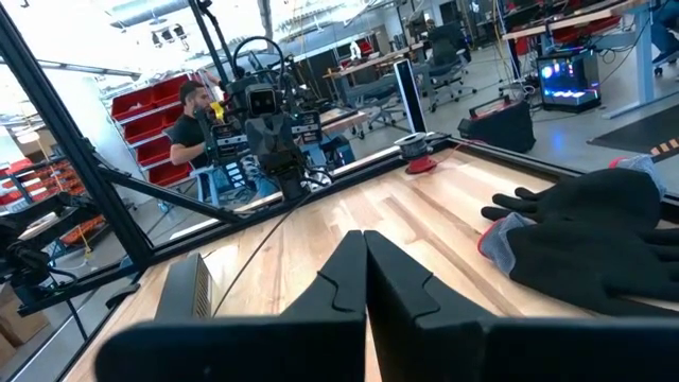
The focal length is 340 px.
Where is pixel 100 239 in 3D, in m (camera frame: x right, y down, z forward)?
(-2.939, 0.599, 4.264)

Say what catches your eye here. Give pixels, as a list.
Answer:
- person (191, 117)

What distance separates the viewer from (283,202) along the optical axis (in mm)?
774

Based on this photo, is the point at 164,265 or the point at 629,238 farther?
the point at 164,265

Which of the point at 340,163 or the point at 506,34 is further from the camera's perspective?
the point at 506,34

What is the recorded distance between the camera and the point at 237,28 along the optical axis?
4.609 meters

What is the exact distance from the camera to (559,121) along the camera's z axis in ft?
10.212

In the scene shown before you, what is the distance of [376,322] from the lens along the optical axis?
0.088 m

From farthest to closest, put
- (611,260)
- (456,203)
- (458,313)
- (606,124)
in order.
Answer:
(606,124), (456,203), (611,260), (458,313)

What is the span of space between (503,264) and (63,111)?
0.769 metres

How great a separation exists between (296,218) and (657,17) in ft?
12.164

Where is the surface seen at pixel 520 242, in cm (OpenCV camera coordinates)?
(18.7, 5.2, 35.0)

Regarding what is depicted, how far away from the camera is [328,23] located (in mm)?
4827

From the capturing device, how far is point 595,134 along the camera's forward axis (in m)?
2.596

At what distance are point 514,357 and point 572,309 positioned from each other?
0.319 meters

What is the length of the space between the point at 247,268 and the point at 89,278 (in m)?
0.461

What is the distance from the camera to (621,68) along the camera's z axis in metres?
3.066

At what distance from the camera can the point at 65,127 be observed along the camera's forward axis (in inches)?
25.06
